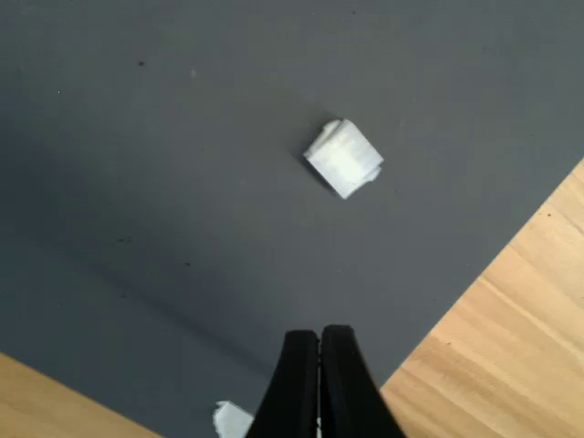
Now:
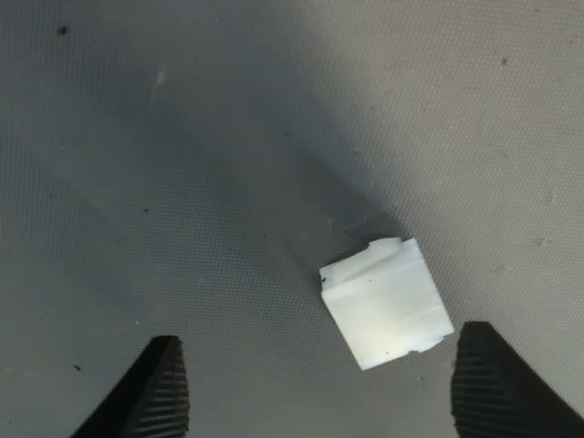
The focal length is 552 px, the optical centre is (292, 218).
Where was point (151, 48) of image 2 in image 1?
[182, 58]
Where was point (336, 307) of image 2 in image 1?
[318, 165]
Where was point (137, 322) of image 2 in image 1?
[212, 222]
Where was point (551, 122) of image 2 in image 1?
[390, 35]
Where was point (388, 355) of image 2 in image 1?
[355, 185]
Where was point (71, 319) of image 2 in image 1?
[175, 232]
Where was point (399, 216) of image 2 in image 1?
[334, 110]
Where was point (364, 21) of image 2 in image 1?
[282, 12]
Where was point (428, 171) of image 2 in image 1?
[340, 80]
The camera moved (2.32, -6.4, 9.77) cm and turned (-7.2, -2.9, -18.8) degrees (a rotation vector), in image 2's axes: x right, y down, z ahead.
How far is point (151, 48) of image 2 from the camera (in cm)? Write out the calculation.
Same point in image 1: (182, 58)
Lens distortion: small
Corrected for the turn = (182, 58) rotated by (7.2, 2.9, 18.8) degrees = (277, -42)
Parallax in x = 277 - 151 = 126 px
Pixels from centre = 277 - 292 = -15 px
Depth = (focal length × move right - pixels from centre × move ahead) / parallax = (552 × 2.32 - (-15) × 9.77) / 126 = (1280.64 - (-146.55)) / 126 = 1427.19 / 126 = 11.3 cm
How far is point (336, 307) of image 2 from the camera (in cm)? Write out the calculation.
Same point in image 1: (318, 165)
Lens distortion: small
Corrected for the turn = (318, 165) rotated by (7.2, 2.9, 18.8) degrees = (374, 111)
Parallax in y = 111 - 307 = -196 px
Pixels from centre = 111 - 218 = -107 px
Depth = (focal length × move down - pixels from centre × move ahead) / parallax = (552 × (-6.4) - (-107) × 9.77) / (-196) = (-3532.8 - (-1045.39)) / (-196) = -2487.41 / (-196) = 12.7 cm
